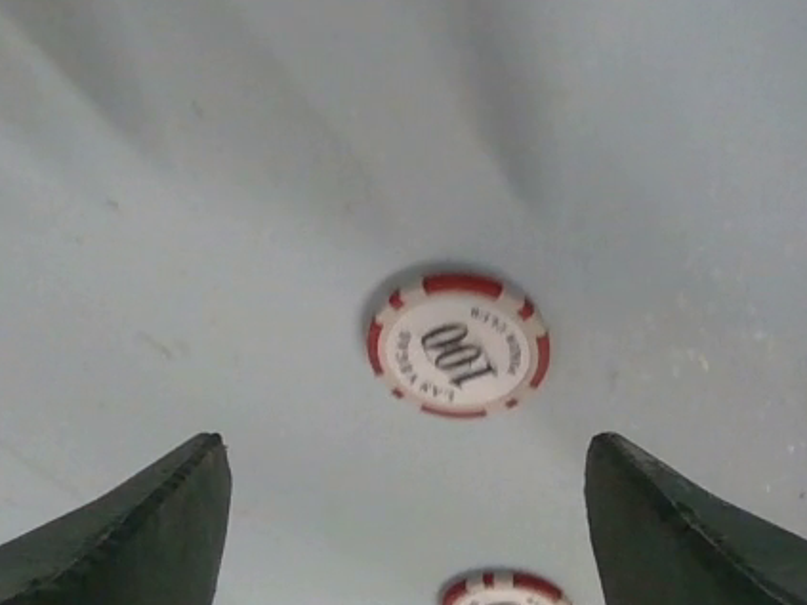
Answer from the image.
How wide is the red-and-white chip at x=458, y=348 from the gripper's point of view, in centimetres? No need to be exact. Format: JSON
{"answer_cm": 4}
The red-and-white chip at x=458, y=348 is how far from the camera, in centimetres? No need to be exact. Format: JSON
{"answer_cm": 18}
